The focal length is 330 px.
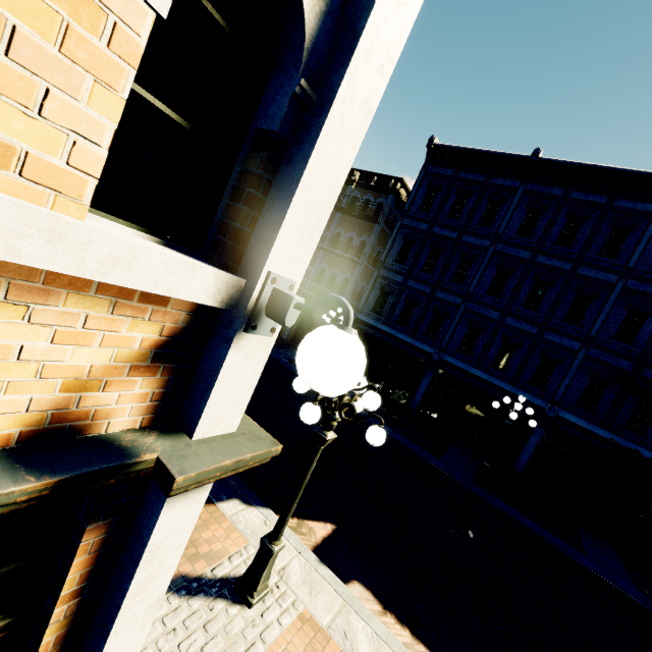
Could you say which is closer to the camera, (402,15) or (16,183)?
(16,183)

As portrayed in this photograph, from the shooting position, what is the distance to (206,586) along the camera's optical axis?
14.6ft

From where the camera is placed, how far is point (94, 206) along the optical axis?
3.93ft

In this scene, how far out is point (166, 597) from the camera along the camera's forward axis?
13.5ft

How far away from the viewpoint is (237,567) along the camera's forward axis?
16.1ft

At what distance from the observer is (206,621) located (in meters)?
4.04

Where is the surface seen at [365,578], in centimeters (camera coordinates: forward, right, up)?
(593, 71, -459)

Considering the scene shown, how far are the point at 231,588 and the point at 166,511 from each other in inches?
156

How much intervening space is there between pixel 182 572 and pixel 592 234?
1747cm

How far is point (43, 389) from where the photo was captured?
1161 mm

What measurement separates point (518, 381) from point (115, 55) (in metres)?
16.4

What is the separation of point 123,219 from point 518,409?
13063 millimetres

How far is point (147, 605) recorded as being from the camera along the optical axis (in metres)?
1.92

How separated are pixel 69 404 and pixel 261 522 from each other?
5.71 meters

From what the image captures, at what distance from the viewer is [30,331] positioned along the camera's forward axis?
3.48 feet

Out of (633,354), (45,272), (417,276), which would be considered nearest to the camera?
(45,272)

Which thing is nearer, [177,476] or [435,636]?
[177,476]

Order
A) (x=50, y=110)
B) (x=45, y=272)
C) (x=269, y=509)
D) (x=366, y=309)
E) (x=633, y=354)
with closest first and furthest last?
1. (x=50, y=110)
2. (x=45, y=272)
3. (x=269, y=509)
4. (x=633, y=354)
5. (x=366, y=309)

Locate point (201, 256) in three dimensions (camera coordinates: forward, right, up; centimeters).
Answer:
(159, -61, 34)

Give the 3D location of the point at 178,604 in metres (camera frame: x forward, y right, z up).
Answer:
(4.09, -1.85, -3.50)

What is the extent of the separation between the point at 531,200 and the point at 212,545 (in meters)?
17.5

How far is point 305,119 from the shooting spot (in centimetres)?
151

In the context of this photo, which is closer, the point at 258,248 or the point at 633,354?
the point at 258,248
